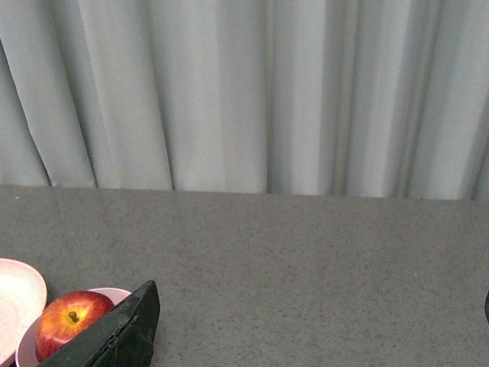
Distance of the apple seen at x=75, y=311 from the gripper fingertips?
The apple seen at x=75, y=311 sits 34.0 centimeters from the gripper's fingertips.

